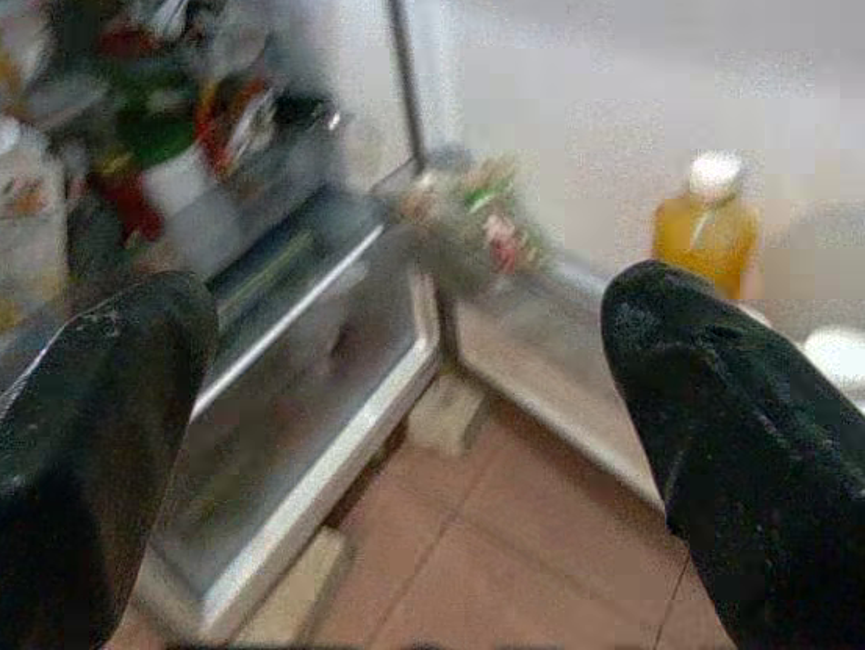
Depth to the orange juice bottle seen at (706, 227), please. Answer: The orange juice bottle seen at (706, 227) sits about 420 millimeters away.
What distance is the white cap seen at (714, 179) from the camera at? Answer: It's 404 millimeters away.
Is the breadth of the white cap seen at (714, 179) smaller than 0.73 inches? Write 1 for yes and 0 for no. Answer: 0
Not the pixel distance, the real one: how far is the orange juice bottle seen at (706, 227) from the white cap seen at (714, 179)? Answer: 34 millimeters or so.
